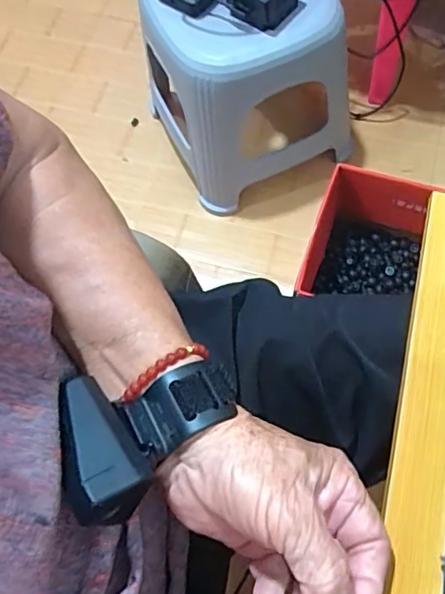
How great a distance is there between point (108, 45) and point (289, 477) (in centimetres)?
111.3

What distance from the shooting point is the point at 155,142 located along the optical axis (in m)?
1.04

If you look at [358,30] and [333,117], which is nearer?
[333,117]

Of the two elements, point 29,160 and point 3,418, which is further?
point 29,160

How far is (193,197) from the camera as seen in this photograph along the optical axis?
3.273ft

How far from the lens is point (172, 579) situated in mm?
352

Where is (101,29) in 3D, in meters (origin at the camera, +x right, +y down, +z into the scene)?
(-0.259, -0.592, 1.174)

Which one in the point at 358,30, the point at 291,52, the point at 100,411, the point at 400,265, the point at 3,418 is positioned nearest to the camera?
the point at 3,418

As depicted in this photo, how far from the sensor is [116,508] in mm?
255

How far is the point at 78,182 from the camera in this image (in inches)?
12.74

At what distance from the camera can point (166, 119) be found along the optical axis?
3.066 feet

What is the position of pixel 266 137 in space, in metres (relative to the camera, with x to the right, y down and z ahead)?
(0.090, -0.309, 0.999)

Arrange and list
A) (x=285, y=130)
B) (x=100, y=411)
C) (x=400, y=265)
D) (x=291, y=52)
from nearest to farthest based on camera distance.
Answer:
(x=100, y=411) < (x=291, y=52) < (x=400, y=265) < (x=285, y=130)

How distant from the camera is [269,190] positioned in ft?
3.25

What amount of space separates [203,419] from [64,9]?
1269mm

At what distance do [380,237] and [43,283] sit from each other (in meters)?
0.63

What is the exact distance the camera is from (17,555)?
0.22 metres

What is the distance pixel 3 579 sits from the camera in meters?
0.22

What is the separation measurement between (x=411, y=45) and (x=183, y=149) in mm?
550

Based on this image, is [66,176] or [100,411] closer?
[100,411]

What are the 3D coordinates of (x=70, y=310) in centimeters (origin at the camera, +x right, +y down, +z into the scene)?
(-8.3, 0.6, 30.8)

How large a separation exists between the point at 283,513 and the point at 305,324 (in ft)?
0.61

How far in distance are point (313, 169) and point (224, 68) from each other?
320 mm
